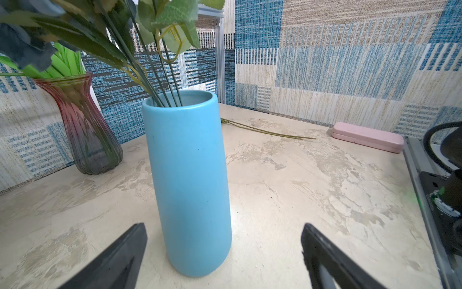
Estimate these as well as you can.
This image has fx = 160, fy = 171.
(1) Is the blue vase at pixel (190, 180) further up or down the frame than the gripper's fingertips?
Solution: In the frame, the blue vase at pixel (190, 180) appears further up.
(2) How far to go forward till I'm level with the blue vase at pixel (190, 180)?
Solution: Around 6.1 centimetres forward.
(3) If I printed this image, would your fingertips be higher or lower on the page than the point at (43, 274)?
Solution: In the image, the fingertips appear higher than the point at (43, 274).
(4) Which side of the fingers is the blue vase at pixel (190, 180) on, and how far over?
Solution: Probably 2.9 centimetres to the left.
